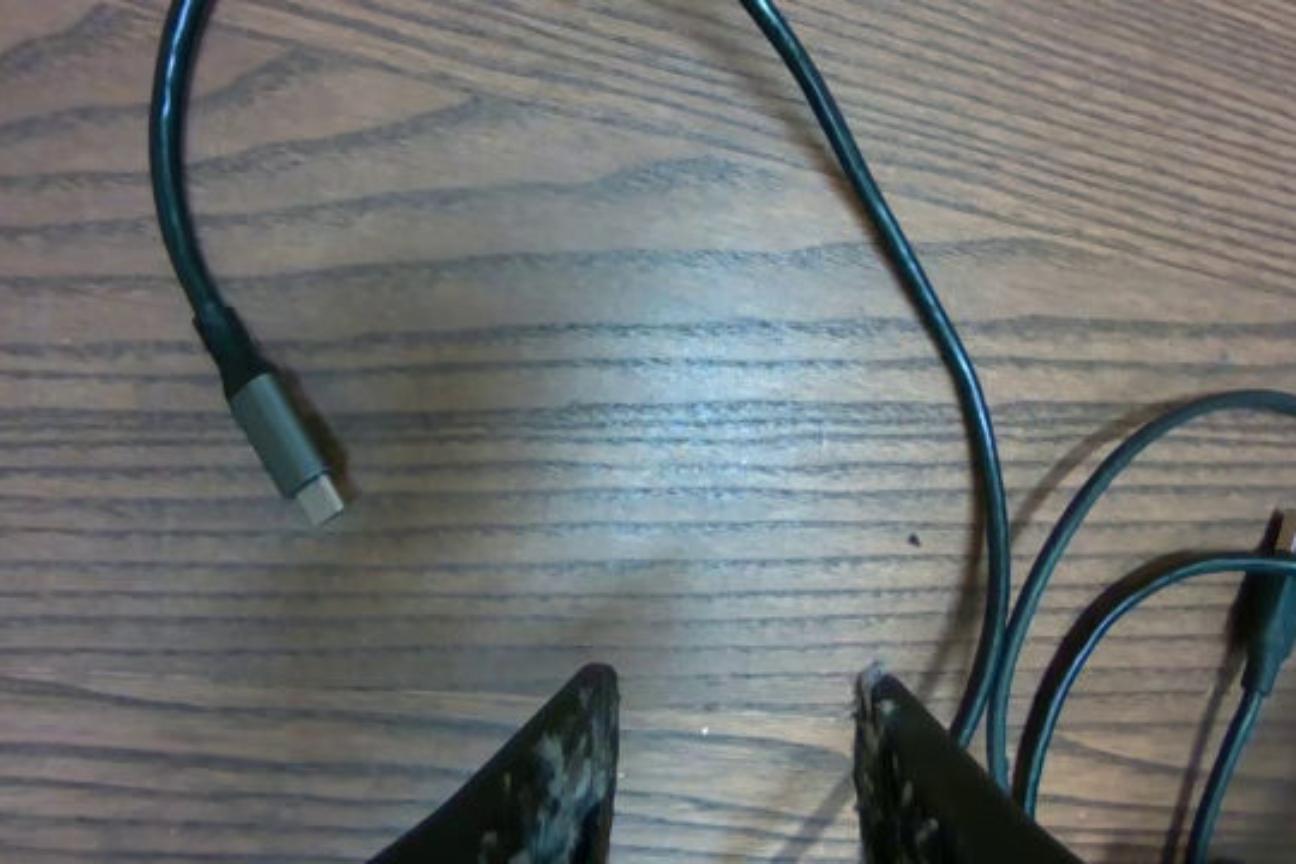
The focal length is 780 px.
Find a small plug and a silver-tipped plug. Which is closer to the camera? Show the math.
Small plug: pixel (1278, 596), depth ≈ 20.2 cm
Silver-tipped plug: pixel (262, 409), depth ≈ 13.9 cm
Compare the depths: 13.9 < 20.2
Closer to the camera: silver-tipped plug
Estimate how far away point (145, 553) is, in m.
0.14
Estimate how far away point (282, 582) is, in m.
0.15
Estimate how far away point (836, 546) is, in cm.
17.6
